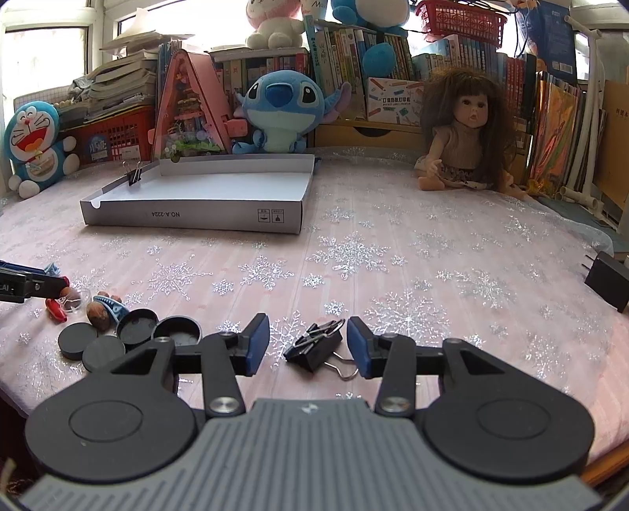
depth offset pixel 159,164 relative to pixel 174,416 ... 0.442 m
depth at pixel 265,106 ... 0.453 m
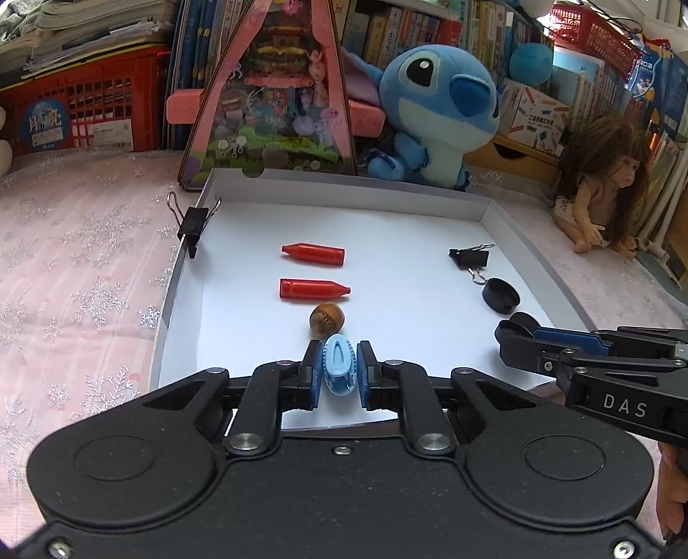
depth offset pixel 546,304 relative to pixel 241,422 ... 0.186 m
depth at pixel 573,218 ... 0.399 m
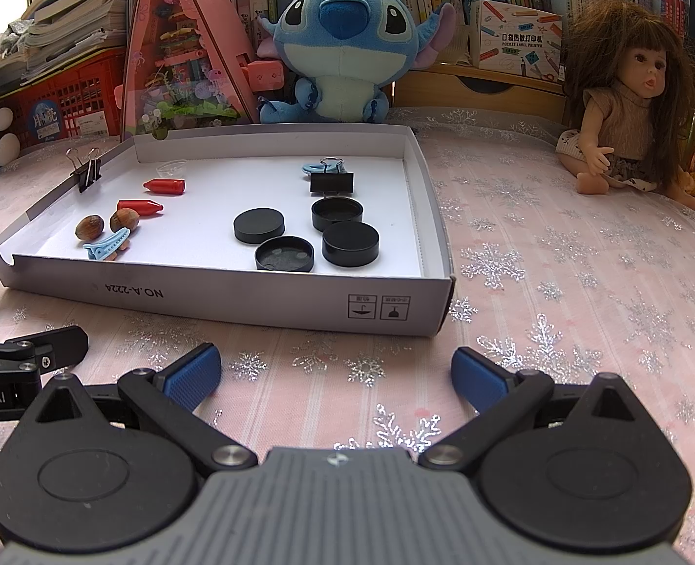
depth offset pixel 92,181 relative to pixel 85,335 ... 0.127 m
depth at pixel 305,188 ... 0.281 m
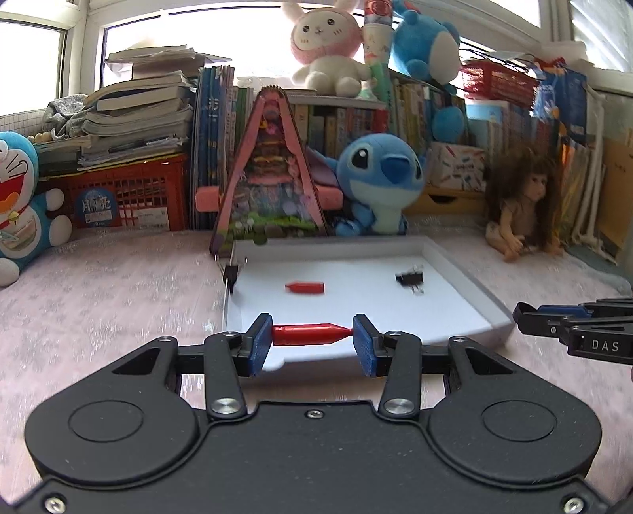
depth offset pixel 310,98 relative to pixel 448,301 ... 0.130 m
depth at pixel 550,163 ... 0.443 m
